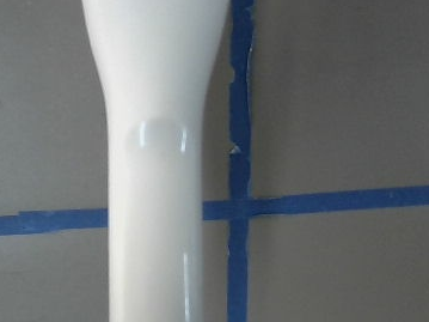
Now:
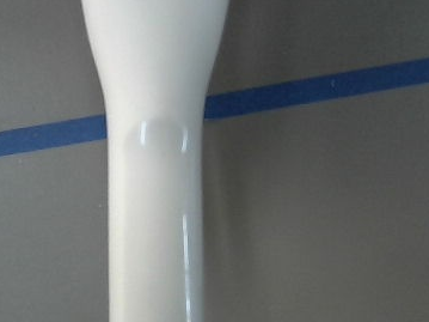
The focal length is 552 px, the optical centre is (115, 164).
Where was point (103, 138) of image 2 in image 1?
hidden
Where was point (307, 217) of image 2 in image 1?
[354, 301]
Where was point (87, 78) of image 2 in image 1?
hidden
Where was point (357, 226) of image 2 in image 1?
[395, 313]
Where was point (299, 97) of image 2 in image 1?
[359, 204]
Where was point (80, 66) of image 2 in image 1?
hidden
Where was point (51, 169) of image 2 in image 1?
hidden
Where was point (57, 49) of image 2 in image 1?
hidden
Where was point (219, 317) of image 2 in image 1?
out of view
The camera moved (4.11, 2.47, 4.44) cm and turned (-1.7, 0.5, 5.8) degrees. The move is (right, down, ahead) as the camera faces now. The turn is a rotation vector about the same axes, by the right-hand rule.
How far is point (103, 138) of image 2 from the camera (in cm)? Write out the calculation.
In image 1: hidden, so can't triangulate
Depth by eye ≈ 21.1 cm
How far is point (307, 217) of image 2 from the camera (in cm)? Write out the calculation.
In image 1: (354, 301)
Lens distortion: small
Without the rotation = (354, 301) rotated by (1.7, -0.5, -5.8) degrees = (358, 259)
Parallax in x = 358 - 307 = 51 px
Pixels from centre = 358 - 115 = 243 px
Depth = (focal length × move right - pixels from centre × move ahead) / parallax = (552 × 4.11 - 243 × 4.44) / 51 = (2268.72 - 1078.92) / 51 = 1189.8 / 51 = 23.3 cm
